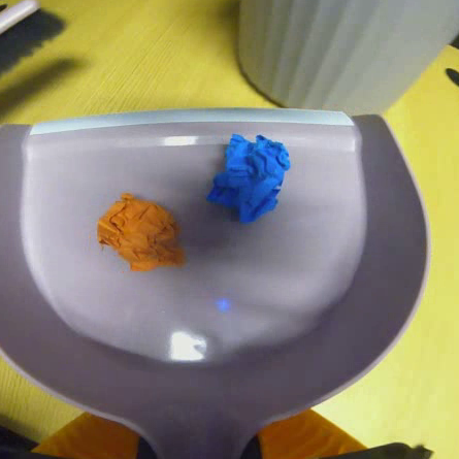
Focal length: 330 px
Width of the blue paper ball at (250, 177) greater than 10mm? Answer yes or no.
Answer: yes
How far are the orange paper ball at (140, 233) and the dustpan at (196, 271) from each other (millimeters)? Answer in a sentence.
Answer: They're about 32mm apart.
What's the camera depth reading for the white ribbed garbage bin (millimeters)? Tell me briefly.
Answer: 134mm from the camera.
